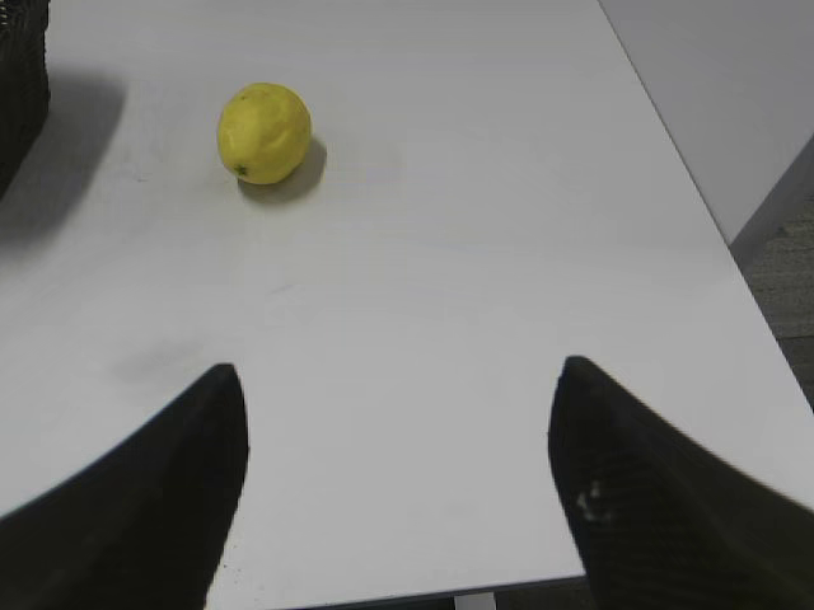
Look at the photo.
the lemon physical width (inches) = 2.4
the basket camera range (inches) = 15.6
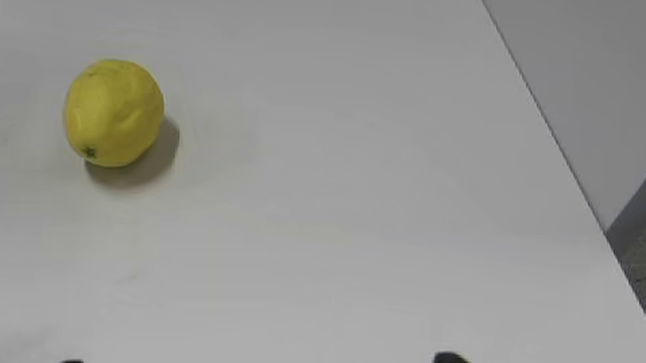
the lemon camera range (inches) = 15.4
